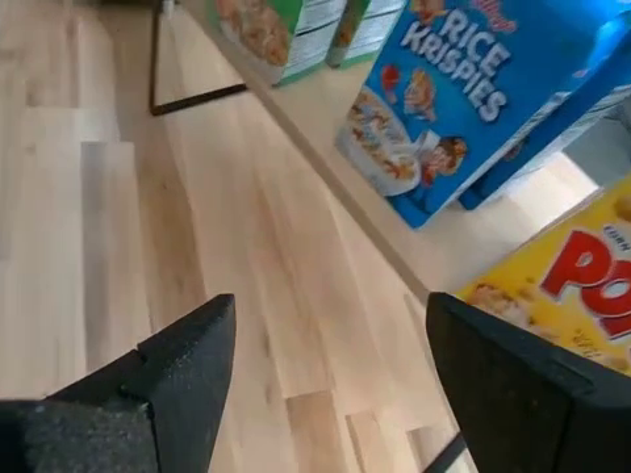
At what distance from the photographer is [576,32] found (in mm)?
151

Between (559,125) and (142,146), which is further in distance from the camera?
(142,146)

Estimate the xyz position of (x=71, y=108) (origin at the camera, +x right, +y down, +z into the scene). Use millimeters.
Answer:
(-227, -119, 384)

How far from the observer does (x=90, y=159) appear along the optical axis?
363 millimetres

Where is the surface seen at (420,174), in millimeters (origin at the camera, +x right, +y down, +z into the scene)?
(53, -32, 221)

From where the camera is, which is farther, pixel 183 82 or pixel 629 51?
pixel 183 82

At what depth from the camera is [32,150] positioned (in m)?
0.35

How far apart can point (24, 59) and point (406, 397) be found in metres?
0.47

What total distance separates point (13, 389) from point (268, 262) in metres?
0.20

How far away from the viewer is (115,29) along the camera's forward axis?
1.495 ft

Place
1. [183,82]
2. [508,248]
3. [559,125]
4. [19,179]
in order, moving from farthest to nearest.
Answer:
[183,82], [19,179], [508,248], [559,125]

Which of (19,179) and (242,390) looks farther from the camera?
(19,179)

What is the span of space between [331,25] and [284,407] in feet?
0.86

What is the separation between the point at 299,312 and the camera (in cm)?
35.7

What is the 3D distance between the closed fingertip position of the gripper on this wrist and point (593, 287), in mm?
110

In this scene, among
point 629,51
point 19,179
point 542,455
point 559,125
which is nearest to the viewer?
point 542,455

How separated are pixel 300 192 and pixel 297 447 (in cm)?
22.8

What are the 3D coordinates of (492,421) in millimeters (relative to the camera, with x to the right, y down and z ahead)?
(32, 33, 78)

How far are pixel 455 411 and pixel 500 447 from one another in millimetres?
16

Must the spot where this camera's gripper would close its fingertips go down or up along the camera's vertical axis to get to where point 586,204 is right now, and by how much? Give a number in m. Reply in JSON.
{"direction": "up", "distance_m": 0.031}

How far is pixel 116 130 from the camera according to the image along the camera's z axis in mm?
388

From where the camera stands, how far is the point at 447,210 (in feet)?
0.85

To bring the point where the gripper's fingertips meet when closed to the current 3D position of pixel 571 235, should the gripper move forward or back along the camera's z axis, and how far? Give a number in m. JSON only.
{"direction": "forward", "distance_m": 0.054}

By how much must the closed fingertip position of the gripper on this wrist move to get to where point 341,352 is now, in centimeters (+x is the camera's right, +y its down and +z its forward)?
(1.5, 7.6, 24.2)

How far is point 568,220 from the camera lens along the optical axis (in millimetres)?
163

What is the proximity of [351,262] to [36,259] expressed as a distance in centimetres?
25.9

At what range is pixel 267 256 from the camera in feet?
1.23
